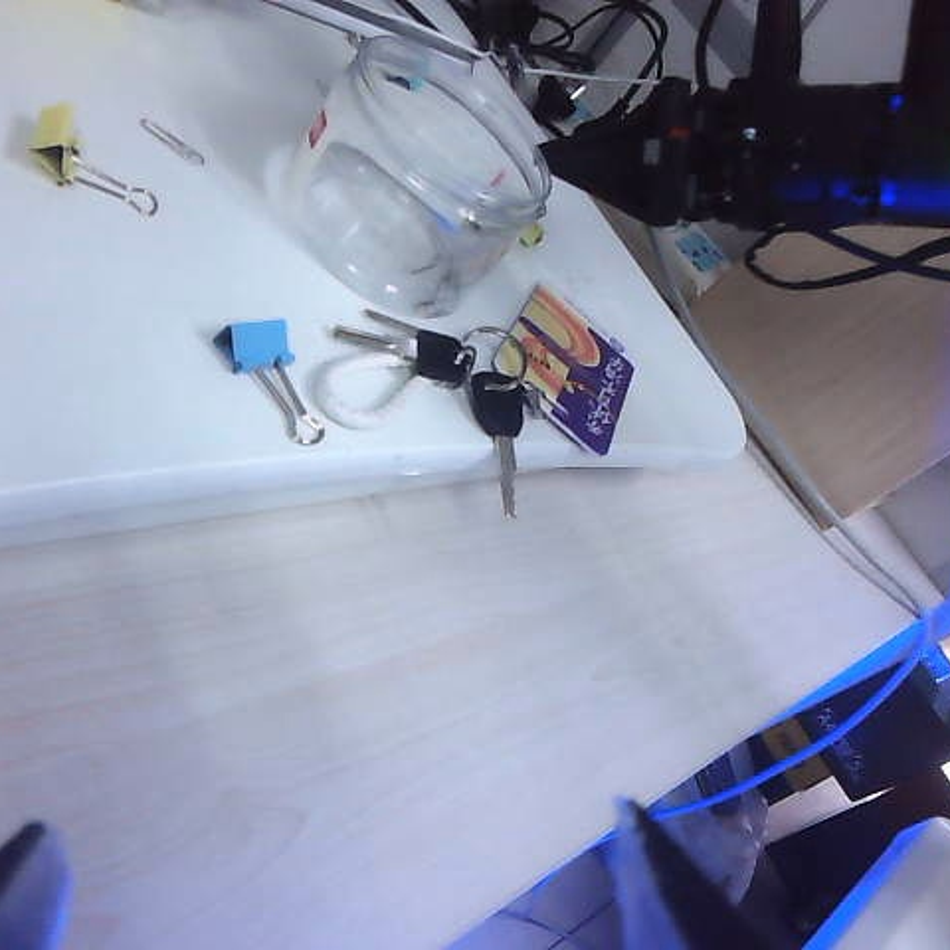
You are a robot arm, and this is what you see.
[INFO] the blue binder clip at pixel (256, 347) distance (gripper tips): 9.3 inches.
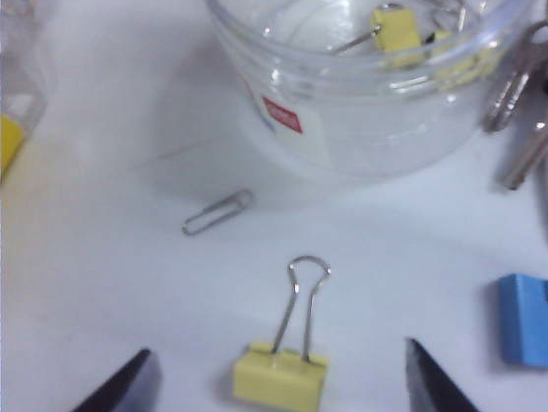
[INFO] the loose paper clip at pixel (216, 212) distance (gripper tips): 3.2 inches.
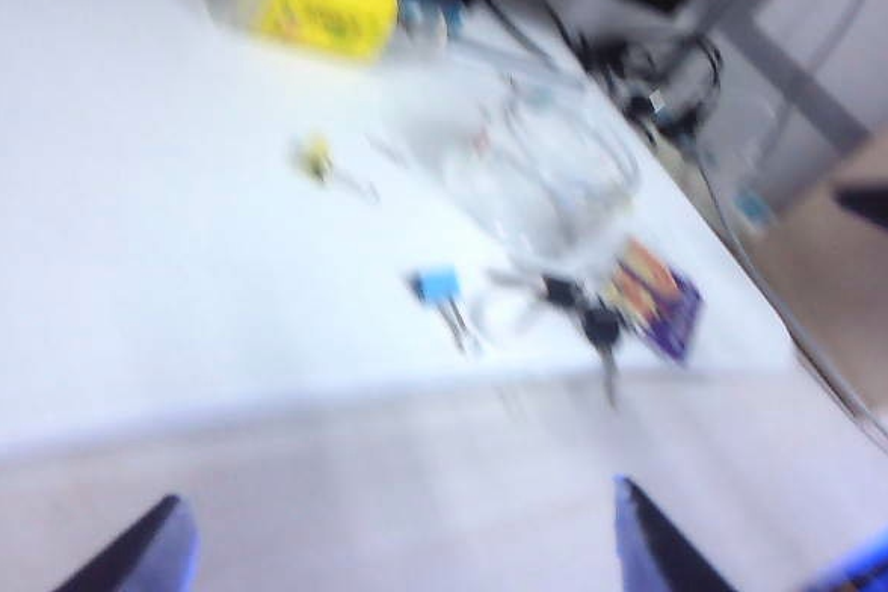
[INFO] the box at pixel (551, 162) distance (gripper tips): 12.7 inches.
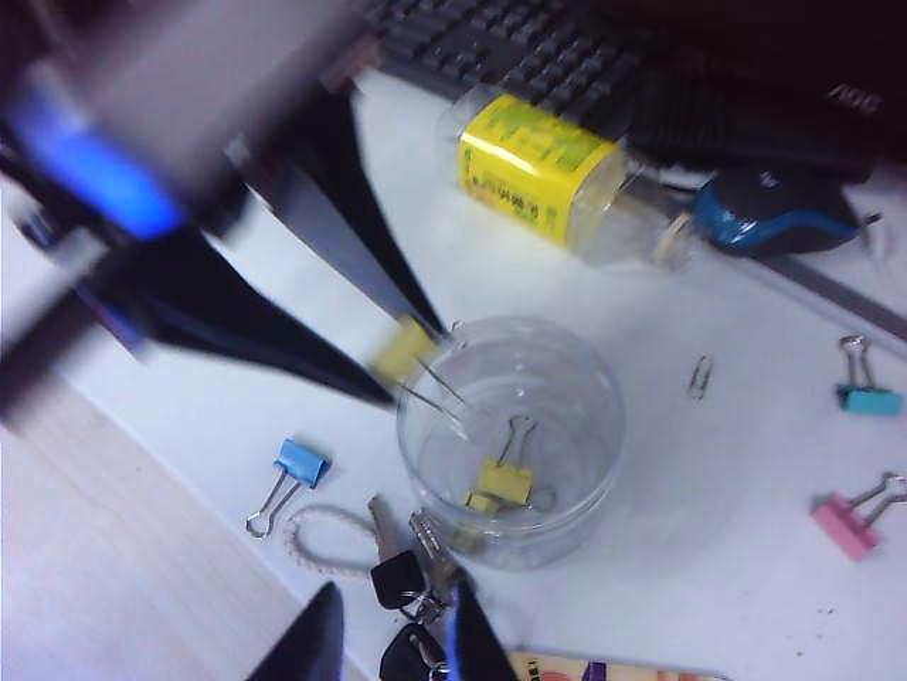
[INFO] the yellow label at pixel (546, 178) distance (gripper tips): 11.9 inches.
